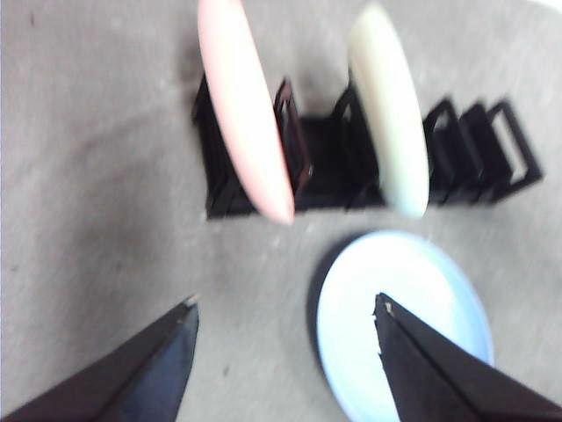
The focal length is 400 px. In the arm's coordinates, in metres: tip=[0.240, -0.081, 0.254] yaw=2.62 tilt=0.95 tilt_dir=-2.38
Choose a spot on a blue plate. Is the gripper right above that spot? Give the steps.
Blue plate: at (399, 264)
Spot straight below the gripper: (181, 396)
Offset right in the picture: about 0.220 m
Offset up in the picture: about 0.140 m
Picture right, in the arm's axes = (cos(yaw), sin(yaw)) = (cos(2.62), sin(2.62)) = (-0.867, 0.498)
Picture up, in the arm's axes = (-sin(yaw), cos(yaw)) = (-0.498, -0.867)
Move = offset right * picture right + offset up * picture up = 0.220 * (-0.867, 0.498) + 0.140 * (-0.498, -0.867) = (-0.260, -0.012) m
Goal = tip + move = (0.240, -0.081) + (-0.260, -0.012) = (-0.020, -0.093) m
Distance to move = sqrt((-0.260)^2 + (-0.012)^2) = 0.260 m
Lined up (within 0.02 m)? 0.260 >= 0.02, so no
